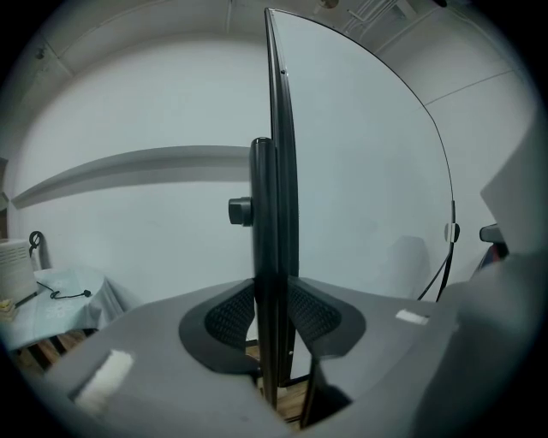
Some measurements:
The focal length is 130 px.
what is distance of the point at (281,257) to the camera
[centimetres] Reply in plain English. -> Relative to the camera, the point at (281,257) sits at a depth of 10.1 centimetres.
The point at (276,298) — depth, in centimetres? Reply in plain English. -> The camera is separated from the point at (276,298) by 9.7 centimetres.
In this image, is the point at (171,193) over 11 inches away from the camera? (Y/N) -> Y
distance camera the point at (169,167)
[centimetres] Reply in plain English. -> Seen from the camera, the point at (169,167) lies at a depth of 62.6 centimetres.
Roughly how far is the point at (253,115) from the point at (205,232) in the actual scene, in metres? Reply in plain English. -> The actual distance between the point at (253,115) and the point at (205,232) is close to 0.791 metres.
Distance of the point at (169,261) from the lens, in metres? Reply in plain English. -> The distance from the camera to the point at (169,261) is 0.621 metres.
